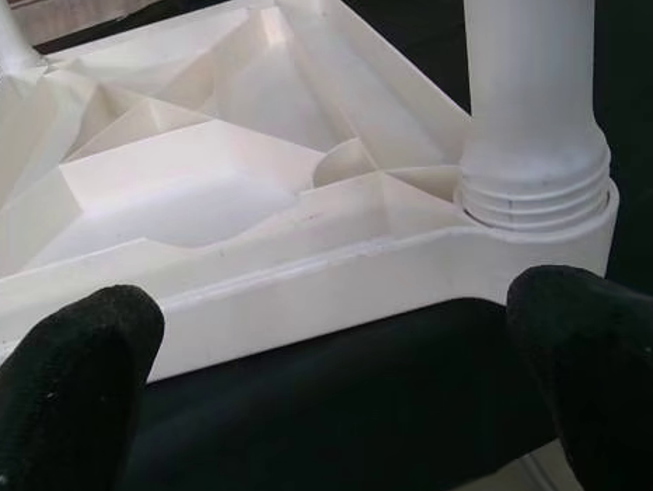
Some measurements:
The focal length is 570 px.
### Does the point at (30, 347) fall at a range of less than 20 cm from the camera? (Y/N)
Y

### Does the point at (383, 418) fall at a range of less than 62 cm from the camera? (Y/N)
Y

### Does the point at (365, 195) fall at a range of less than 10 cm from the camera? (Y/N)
N

